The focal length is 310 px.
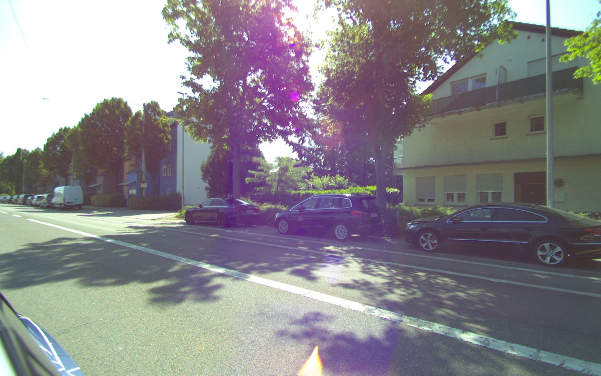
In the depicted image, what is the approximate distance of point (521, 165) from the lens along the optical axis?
620 inches

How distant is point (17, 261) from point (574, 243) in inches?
474

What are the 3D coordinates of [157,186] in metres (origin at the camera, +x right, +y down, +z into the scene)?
(-16.48, 0.01, 37.33)

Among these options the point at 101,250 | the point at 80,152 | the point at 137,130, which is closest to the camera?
the point at 101,250

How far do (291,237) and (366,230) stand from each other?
2.98 metres

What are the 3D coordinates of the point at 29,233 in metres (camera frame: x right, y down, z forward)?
(-10.16, 1.73, 11.93)

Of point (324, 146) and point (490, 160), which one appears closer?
point (490, 160)

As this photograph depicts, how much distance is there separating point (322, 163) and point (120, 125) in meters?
25.4

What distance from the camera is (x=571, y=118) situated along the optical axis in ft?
47.0

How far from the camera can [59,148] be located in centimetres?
5294

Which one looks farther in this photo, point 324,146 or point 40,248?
point 324,146

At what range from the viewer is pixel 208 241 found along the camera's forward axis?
10.3m

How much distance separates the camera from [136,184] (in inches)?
1400

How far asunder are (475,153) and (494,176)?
5.16ft

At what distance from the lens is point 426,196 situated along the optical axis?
19.6m

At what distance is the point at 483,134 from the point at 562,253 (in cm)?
1167

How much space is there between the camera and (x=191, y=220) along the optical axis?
17.0 meters

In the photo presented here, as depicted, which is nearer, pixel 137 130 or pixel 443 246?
pixel 443 246

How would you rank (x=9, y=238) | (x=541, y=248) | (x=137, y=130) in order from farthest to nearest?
(x=137, y=130)
(x=9, y=238)
(x=541, y=248)

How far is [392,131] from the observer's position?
12.4 metres

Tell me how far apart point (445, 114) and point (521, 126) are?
361 cm

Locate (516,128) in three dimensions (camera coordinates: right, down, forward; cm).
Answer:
(1126, -292, 1596)

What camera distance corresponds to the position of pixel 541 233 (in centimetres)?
715
